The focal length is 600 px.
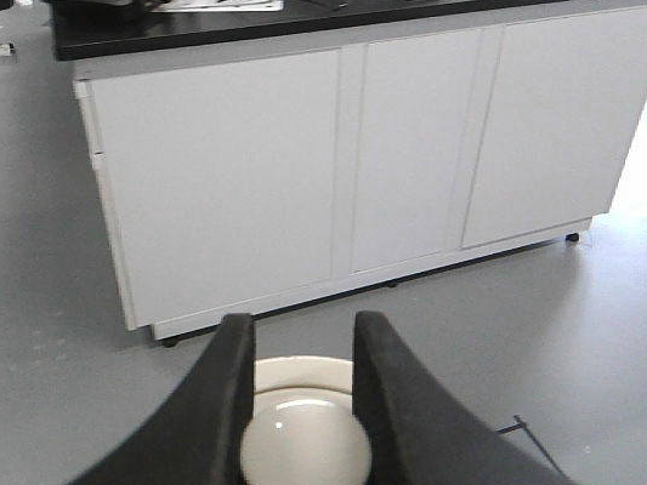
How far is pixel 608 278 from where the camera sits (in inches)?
70.20

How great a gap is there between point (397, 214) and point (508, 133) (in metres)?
0.337

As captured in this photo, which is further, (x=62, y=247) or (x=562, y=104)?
(x=62, y=247)

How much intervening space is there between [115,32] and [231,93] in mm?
239

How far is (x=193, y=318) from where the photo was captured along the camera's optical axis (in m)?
1.478

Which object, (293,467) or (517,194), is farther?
(517,194)

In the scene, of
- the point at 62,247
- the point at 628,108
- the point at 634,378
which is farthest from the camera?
the point at 62,247

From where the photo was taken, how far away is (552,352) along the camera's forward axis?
60.21 inches

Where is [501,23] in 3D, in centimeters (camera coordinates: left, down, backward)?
(-39.0, -48.1, -132.2)

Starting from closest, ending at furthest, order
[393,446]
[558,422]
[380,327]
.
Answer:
[393,446] → [380,327] → [558,422]

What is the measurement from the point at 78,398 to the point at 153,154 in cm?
59.1

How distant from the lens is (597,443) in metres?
1.321

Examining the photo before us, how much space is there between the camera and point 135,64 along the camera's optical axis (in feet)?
3.547

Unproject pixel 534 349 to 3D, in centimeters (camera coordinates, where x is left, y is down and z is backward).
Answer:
(-51.9, 26.3, -153.5)

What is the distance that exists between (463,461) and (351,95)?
125.9 cm

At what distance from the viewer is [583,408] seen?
1397 mm

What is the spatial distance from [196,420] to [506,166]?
1588mm

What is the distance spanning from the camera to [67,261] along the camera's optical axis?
69.45 inches

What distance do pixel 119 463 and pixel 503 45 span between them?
142.8cm

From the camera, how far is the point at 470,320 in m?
1.612

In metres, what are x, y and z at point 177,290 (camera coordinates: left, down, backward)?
(0.340, 0.112, -1.412)

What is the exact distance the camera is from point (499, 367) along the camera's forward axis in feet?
4.859

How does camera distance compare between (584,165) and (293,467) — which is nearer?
(293,467)
